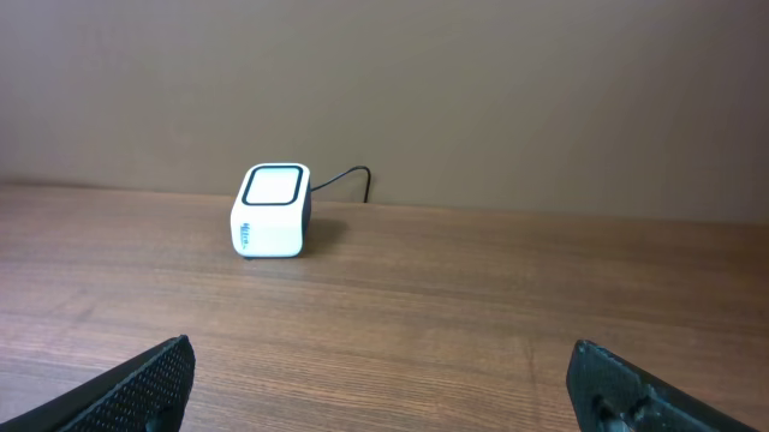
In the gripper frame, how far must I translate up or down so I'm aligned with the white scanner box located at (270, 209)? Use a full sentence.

The TCP, moving up or down in the gripper's own frame to center on the white scanner box located at (270, 209), needs to go 12.2 cm down.

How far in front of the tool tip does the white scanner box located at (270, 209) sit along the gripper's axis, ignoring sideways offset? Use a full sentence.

The along-axis distance from the fingertips to the white scanner box located at (270, 209) works out to 36.8 cm.

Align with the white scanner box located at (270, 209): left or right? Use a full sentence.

The lateral correction needed for the white scanner box located at (270, 209) is to the left.

